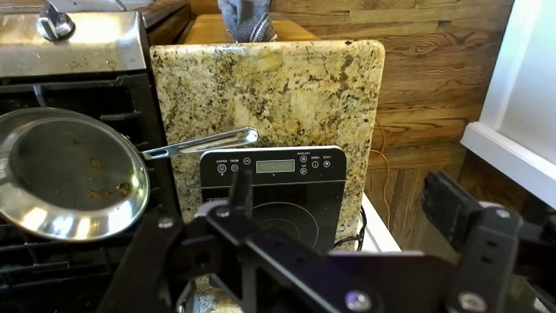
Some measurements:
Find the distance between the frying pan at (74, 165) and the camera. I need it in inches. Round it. Approx. 23in.
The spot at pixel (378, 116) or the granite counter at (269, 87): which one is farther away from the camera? The spot at pixel (378, 116).
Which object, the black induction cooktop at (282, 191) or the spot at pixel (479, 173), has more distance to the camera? The spot at pixel (479, 173).
